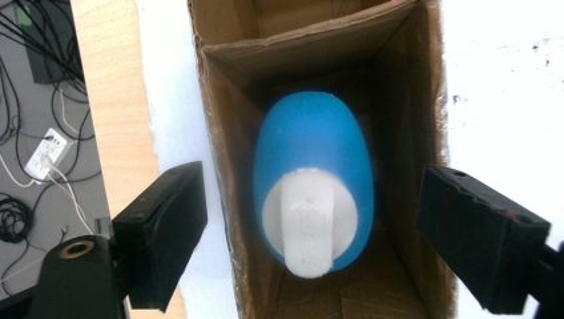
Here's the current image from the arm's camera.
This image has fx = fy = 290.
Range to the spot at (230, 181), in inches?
5.4 in.
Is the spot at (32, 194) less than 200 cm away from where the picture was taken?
Yes.
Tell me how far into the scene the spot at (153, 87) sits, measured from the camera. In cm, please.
30.3 cm.
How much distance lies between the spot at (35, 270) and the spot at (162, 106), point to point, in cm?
128.5 cm.
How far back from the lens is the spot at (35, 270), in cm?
113.2 cm.
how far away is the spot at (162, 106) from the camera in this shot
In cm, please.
30.4 cm.
